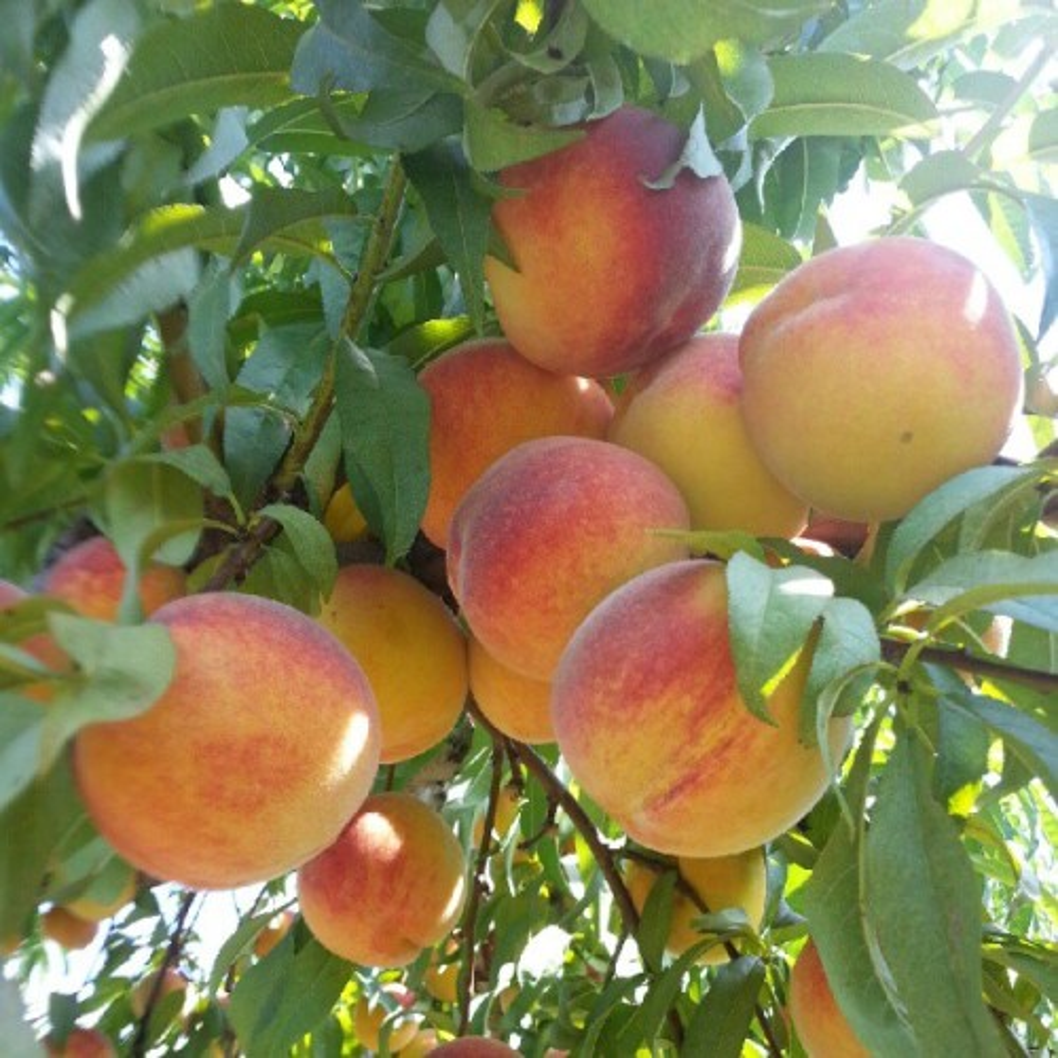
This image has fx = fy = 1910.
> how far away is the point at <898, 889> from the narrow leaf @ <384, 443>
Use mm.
203mm
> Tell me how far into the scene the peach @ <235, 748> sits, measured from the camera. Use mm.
468mm
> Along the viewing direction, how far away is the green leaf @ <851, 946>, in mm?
493mm
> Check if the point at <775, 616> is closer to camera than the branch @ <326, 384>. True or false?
True
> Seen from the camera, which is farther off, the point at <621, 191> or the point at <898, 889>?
The point at <621, 191>
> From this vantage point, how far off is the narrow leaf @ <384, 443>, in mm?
571mm
